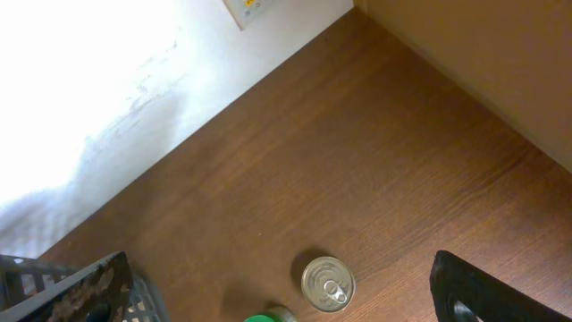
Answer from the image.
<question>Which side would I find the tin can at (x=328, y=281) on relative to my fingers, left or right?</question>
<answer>Right.</answer>
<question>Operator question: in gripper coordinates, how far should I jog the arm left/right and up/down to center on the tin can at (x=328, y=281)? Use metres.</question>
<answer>Right: 0.063 metres / down: 0.257 metres.</answer>
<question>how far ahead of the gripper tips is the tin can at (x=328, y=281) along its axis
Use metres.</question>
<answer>About 0.232 metres.</answer>
